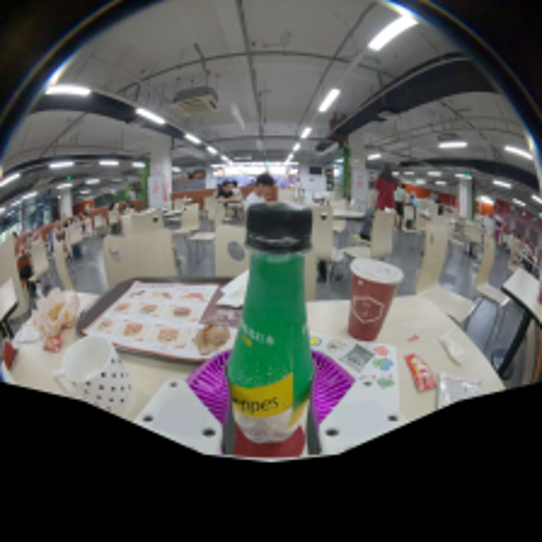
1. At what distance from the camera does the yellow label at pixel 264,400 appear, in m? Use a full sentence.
The depth of the yellow label at pixel 264,400 is 0.090 m.
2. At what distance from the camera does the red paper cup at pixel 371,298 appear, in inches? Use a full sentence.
From the lens, the red paper cup at pixel 371,298 is about 11.4 in away.
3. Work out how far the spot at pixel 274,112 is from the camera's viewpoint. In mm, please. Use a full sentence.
Seen from the camera, the spot at pixel 274,112 lies at a depth of 4720 mm.
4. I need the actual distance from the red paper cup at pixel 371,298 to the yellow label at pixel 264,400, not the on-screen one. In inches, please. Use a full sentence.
Between the red paper cup at pixel 371,298 and the yellow label at pixel 264,400, the distance is 10.0 in.
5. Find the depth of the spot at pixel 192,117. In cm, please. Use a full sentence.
The spot at pixel 192,117 has a depth from the camera of 443.1 cm.
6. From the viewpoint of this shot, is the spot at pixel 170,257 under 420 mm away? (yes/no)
No
